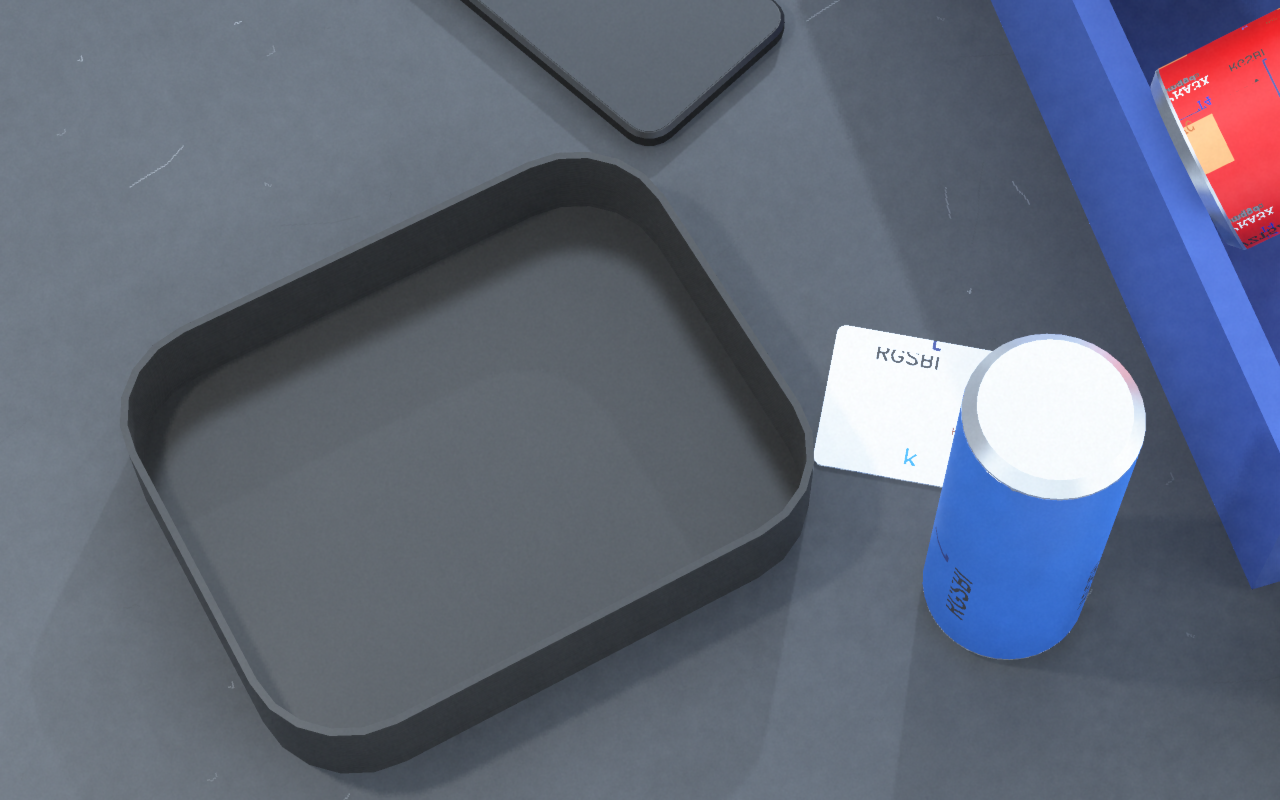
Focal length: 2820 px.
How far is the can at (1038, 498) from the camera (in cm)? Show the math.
Real size ~ 5.2 cm
Opposite edges: (944, 477), (1115, 516)
Size in the image = sqrt((1115 - 944)**2 + (516 - 477)**2) = 175 px
Distance = focal length * real size / size in the image = 2820 * 5.2 / 175 = 83.8 cm
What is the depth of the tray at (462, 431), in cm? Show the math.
Real size ~ 16.3 cm
Opposite edges: (362, 240), (585, 667)
Size in the image = sqrt((585 - 362)**2 + (667 - 240)**2) = 482 px
Distance = focal length * real size / size in the image = 2820 * 16.3 / 482 = 95.4 cm
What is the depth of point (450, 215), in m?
0.958
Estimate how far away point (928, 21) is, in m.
1.028
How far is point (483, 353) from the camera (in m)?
0.964
